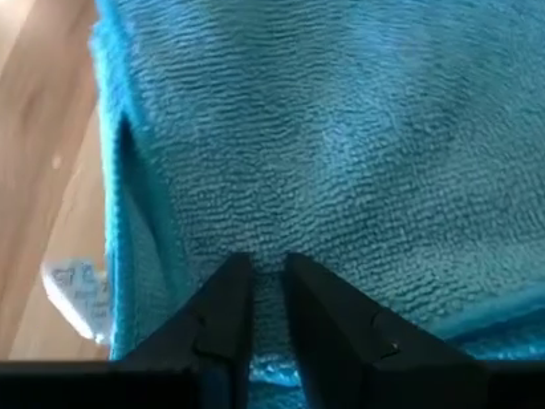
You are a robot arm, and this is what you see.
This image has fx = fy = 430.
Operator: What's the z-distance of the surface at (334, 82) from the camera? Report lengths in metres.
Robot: 0.125
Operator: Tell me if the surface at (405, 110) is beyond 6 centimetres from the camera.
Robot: Yes
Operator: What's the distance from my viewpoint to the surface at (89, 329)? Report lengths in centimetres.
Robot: 11.2
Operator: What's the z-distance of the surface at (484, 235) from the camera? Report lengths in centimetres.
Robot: 11.2
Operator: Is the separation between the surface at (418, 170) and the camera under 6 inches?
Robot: Yes
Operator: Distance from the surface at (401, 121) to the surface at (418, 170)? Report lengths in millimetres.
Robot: 15
